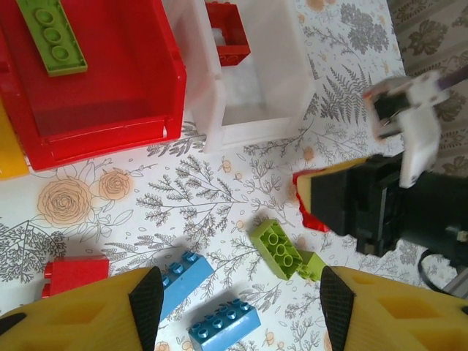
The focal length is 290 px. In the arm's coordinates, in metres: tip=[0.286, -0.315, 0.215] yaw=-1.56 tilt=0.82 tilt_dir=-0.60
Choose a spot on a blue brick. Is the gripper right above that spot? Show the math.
Blue brick: pixel (187, 273)
Going straight down, the gripper lands at: (128, 249)
Gap right in the image ≈ 0.047 m
Gap up in the image ≈ -0.022 m
Image right, in the arm's axes = (cos(yaw), sin(yaw)) = (cos(-1.56), sin(-1.56)) = (0.011, -1.000)
Image up, in the arm's axes = (-sin(yaw), cos(yaw)) = (1.000, 0.011)
Move = gap right × image right + gap up × image up = 0.047 × (0.011, -1.000) + (-0.022) × (1.000, 0.011) = (-0.021, -0.047) m
New position = tip + move = (0.286, -0.315) + (-0.021, -0.047) = (0.265, -0.362) m
Distance to move = √((-0.021)² + (-0.047)²) = 0.051 m
Lined up (within 0.02 m)? 0.051 ≥ 0.02, so no
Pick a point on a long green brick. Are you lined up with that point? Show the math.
Long green brick: pixel (44, 16)
Going straight down, the gripper lands at: (128, 249)
Gap right in the image ≈ -0.082 m
Gap up in the image ≈ 0.196 m
Image right, in the arm's axes = (cos(yaw), sin(yaw)) = (cos(-1.56), sin(-1.56)) = (0.011, -1.000)
Image up, in the arm's axes = (-sin(yaw), cos(yaw)) = (1.000, 0.011)
Move = gap right × image right + gap up × image up = -0.082 × (0.011, -1.000) + 0.196 × (1.000, 0.011) = (0.195, 0.084) m
New position = tip + move = (0.286, -0.315) + (0.195, 0.084) = (0.481, -0.231) m
Distance to move = √(0.195² + 0.084²) = 0.212 m
Lined up (within 0.02 m)? 0.212 ≥ 0.02, so no
